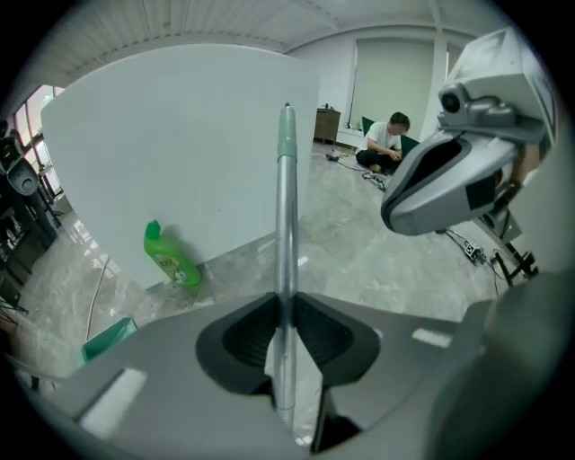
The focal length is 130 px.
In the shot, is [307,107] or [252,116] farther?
[307,107]

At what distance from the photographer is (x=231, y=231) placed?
41.4cm

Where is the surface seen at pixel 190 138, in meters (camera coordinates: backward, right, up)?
(-0.218, -0.199, 0.192)

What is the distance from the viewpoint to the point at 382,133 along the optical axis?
117.0 centimetres

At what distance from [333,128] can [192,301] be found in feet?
11.182

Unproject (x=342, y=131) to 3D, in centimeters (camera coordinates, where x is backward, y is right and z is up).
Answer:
(-242.4, 122.5, 212.7)

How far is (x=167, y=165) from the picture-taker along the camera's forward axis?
0.715 feet

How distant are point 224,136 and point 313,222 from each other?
465mm

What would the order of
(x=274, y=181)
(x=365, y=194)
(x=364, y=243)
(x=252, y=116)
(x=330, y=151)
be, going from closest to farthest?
(x=252, y=116) → (x=274, y=181) → (x=364, y=243) → (x=365, y=194) → (x=330, y=151)

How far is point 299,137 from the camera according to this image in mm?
385

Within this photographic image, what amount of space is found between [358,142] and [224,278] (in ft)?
10.552

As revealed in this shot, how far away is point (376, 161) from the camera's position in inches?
52.51

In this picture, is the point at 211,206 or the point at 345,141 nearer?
the point at 211,206

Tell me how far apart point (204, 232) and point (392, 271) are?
0.648m

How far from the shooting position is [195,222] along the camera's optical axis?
1.070 feet

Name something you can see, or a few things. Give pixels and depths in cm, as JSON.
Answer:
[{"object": "handle", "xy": [287, 225], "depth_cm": 10.8}, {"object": "person", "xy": [387, 143], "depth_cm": 124.4}]

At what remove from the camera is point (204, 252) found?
391mm

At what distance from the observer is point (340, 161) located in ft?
5.077
